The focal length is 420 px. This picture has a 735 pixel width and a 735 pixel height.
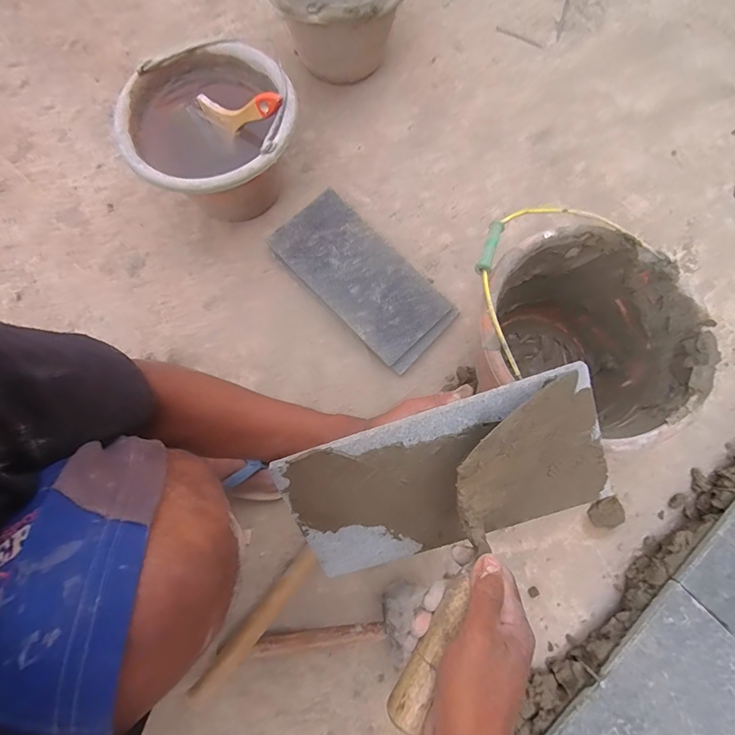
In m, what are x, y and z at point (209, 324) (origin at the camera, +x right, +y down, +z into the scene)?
(-0.266, -0.073, 0.714)

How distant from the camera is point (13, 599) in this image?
0.563ft

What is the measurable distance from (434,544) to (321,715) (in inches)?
14.02

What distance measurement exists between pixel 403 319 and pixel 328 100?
0.49 metres

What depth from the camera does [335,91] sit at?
2.736ft

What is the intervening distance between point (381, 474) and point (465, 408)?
10.1 centimetres

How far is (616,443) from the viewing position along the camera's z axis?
18.60 inches

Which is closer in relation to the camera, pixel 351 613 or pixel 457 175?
pixel 351 613

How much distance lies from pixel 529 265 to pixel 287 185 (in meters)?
0.46

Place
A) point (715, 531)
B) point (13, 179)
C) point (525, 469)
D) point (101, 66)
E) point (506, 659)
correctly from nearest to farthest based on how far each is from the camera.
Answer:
point (506, 659)
point (525, 469)
point (715, 531)
point (13, 179)
point (101, 66)

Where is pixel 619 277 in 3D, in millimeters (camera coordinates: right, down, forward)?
(344, -123, 578)

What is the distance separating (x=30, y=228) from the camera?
742mm

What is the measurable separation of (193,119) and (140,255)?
241 millimetres

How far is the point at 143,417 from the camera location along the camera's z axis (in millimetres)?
339

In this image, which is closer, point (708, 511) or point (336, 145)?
point (708, 511)

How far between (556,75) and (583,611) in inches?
37.90

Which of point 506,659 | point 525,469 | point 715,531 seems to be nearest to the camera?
point 506,659

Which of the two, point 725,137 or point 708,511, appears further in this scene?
point 725,137

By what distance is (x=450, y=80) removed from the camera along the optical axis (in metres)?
0.84

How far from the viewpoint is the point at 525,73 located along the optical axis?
32.98 inches

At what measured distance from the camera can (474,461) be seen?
1.100ft

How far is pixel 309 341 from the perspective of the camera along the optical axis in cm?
70.6

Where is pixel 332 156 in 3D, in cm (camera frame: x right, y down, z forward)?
(-6.6, -39.7, 79.5)
